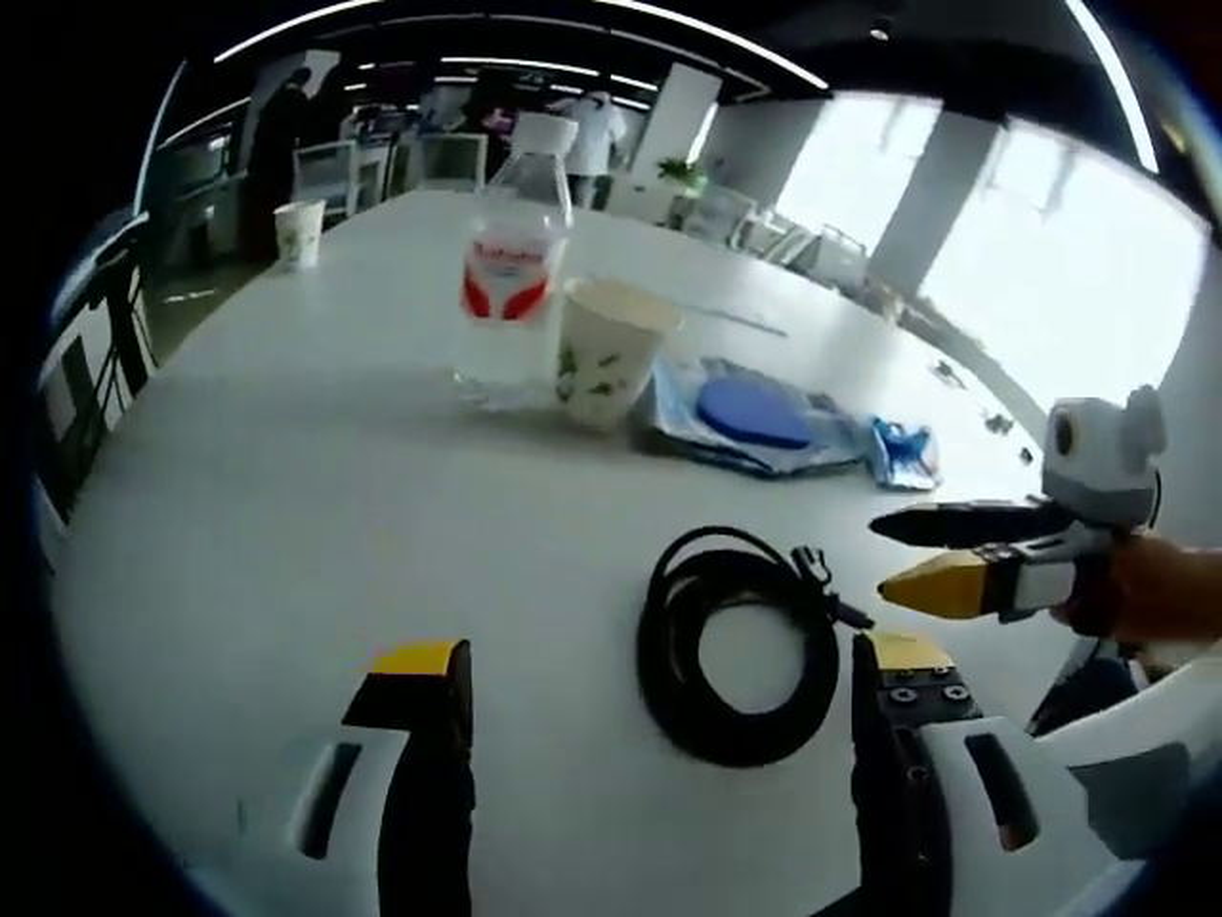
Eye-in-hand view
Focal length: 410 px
Input: please estimate depth for the paper cup at pixel <608, 348>
Measure in millimeters. Answer in JSON.
Output: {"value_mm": 209}
Input: What gripper opening do I need for the paper cup at pixel <608, 348>, in millimeters? Answer in JSON.
Output: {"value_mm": 56}
